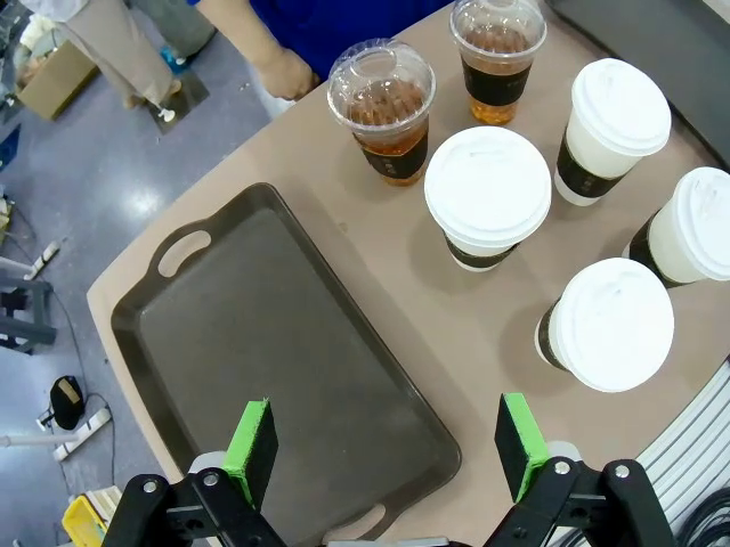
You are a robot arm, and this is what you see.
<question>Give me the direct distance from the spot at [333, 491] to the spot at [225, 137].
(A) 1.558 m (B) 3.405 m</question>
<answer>(A) 1.558 m</answer>
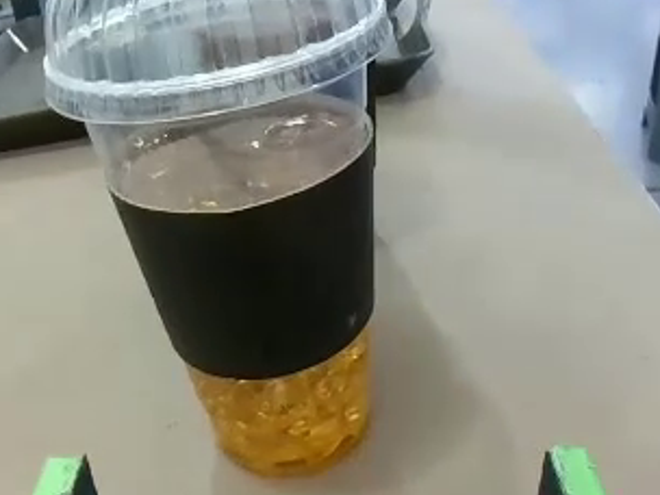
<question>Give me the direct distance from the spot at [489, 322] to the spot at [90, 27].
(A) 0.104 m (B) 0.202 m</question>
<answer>(B) 0.202 m</answer>
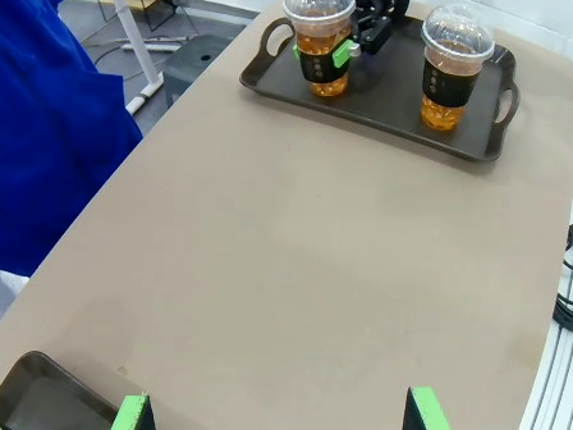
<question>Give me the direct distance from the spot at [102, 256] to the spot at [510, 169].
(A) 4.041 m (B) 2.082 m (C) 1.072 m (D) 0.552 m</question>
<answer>(D) 0.552 m</answer>
